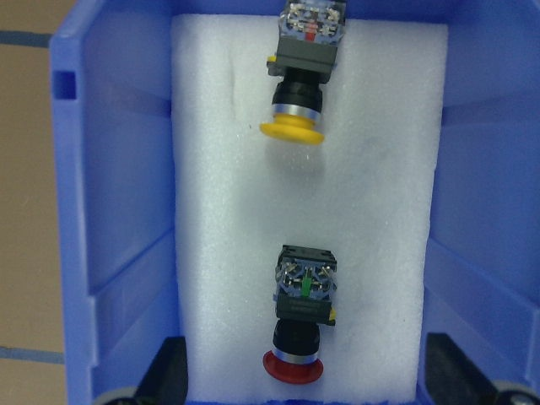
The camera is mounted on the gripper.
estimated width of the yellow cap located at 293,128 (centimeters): 1.5
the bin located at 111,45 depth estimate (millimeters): 184
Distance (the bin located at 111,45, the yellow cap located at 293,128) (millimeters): 103
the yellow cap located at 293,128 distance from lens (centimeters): 23.0
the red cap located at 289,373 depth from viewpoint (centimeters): 26.1
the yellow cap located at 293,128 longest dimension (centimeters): 3.4
